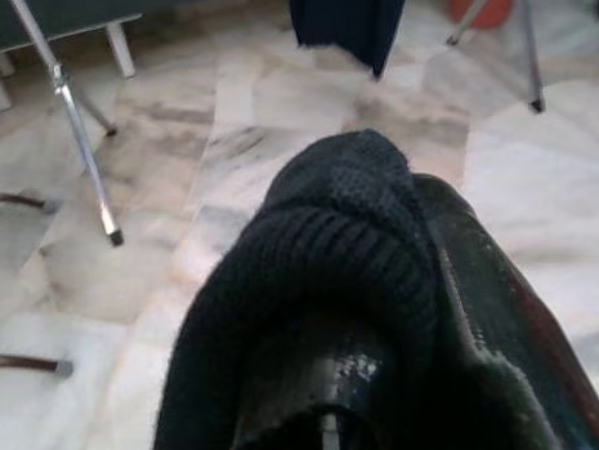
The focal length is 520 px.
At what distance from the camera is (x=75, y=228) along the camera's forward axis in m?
1.165

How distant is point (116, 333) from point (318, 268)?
0.980 m

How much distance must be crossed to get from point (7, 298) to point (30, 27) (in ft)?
1.760

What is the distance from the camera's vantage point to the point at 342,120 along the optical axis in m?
1.356

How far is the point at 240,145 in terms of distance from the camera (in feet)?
4.356

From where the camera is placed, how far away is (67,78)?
1.050 metres

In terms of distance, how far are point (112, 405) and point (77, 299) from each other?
0.256 meters

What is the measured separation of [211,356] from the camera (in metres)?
0.062

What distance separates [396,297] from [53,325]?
3.463 feet

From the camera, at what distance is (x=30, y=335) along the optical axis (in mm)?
968

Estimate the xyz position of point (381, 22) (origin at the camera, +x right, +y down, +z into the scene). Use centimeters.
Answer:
(18.5, -45.7, 115.6)

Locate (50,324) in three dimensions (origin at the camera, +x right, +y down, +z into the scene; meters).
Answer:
(-0.476, 0.189, 0.983)

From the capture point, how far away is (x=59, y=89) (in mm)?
1032

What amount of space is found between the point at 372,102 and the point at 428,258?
1.390 meters

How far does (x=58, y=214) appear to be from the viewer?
3.959 ft

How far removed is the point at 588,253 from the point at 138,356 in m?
0.853

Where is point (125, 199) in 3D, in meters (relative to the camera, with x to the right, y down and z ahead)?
(-0.415, -0.063, 1.223)

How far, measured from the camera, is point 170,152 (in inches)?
52.62
